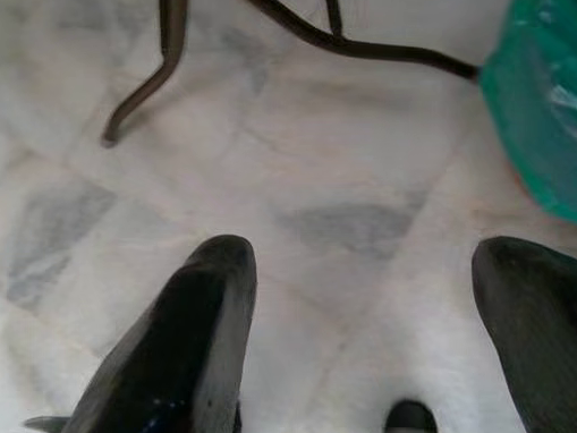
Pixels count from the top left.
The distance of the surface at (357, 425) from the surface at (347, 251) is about 24.2 cm.
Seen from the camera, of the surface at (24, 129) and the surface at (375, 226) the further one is the surface at (24, 129).
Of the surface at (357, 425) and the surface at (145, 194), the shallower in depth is the surface at (357, 425).
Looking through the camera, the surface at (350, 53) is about 61.1 cm away.
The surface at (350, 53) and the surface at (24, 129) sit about 66.3 cm from each other.
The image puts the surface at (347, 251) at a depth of 67.7 cm.
